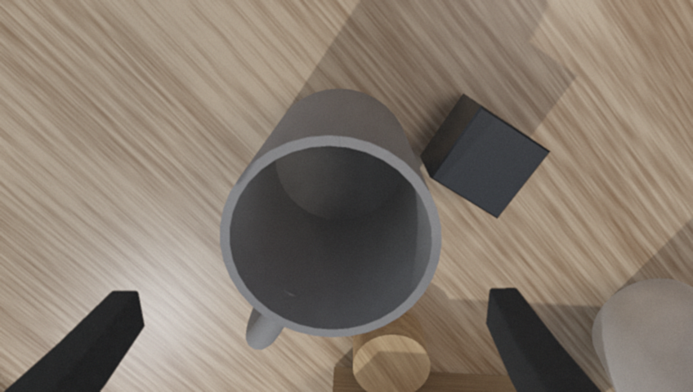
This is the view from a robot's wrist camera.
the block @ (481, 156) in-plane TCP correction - 6.3 centimetres right / 1.2 centimetres up
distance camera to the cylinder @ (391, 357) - 25.2 centimetres
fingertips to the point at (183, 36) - 15.8 centimetres
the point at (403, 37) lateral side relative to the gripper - right
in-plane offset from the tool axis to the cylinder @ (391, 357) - 3.0 centimetres right / 9.8 centimetres down
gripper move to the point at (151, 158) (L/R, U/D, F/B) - 9.0 centimetres left / 0.1 centimetres up / 13.1 centimetres forward
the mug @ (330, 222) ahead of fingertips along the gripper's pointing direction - 12.2 centimetres
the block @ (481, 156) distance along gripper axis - 9.4 centimetres
